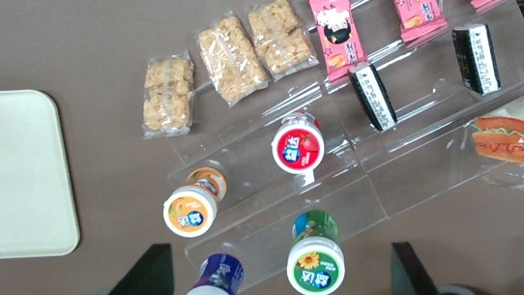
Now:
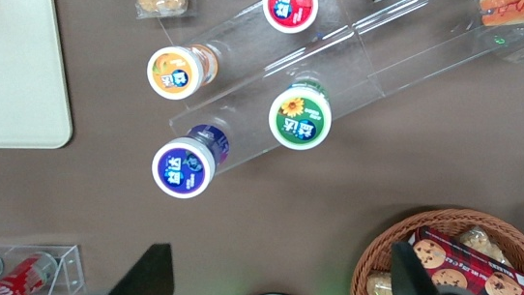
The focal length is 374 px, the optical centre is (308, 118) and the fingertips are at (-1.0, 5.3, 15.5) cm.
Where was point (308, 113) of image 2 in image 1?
[323, 265]
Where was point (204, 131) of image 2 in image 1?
[220, 265]
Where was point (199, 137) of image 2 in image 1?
[218, 278]
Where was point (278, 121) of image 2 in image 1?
[296, 273]
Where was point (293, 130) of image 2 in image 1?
[310, 280]
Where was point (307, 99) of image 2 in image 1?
[322, 253]
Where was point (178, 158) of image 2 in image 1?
out of view
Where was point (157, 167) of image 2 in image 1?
out of view
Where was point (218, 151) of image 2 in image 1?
[236, 287]
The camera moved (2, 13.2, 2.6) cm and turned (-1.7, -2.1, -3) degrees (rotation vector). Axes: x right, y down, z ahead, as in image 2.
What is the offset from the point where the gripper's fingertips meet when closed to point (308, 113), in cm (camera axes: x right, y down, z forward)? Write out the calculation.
In image 1: (323, 265)
Lens distortion: small
Corrected for the turn = (323, 265) rotated by (1.7, 2.1, 3) degrees = (329, 254)
Disparity in y = 254 - 113 = 141 px
Pixels from centre = 254 - 118 = 136 px
Depth = (focal length · move down - pixels from centre · move ahead) / disparity = (374 · 13.2 - 136 · 2.6) / 141 = (4936.8 - 353.6) / 141 = 4583.2 / 141 = 32.5 cm
Right of the camera = (x - centre x) · depth / focal length = (308 - 308) · 32.5 / 374 = 0.0 cm
Down from the camera = (y - centre y) · depth / focal length = (113 - 118) · 32.5 / 374 = -0.4 cm
From the fingertips = (right, down, depth) - fingertips = (0.0, -0.4, 32.5) - (-1.0, 5.3, 15.5) = (1.0, -5.7, 17.0) cm
Would the fingertips close on that exact spot? no
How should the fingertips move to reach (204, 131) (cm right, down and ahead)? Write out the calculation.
In image 1: (220, 265)
Lens distortion: small
Corrected for the turn = (220, 265) rotated by (1.7, 2.1, 3) degrees = (228, 247)
Disparity in y = 247 - 131 = 116 px
Pixels from centre = 247 - 118 = 129 px
Depth = (focal length · move down - pixels from centre · move ahead) / disparity = (374 · 13.2 - 129 · 2.6) / 116 = (4936.8 - 335.4) / 116 = 4601.4 / 116 = 39.7 cm
Right of the camera = (x - centre x) · depth / focal length = (204 - 308) · 39.7 / 374 = -11.0 cm
Down from the camera = (y - centre y) · depth / focal length = (131 - 118) · 39.7 / 374 = 1.4 cm
From the fingertips = (right, down, depth) - fingertips = (-11.0, 1.4, 39.7) - (-1.0, 5.3, 15.5) = (-10.0, -3.9, 24.2) cm
Would the fingertips close on that exact spot? no
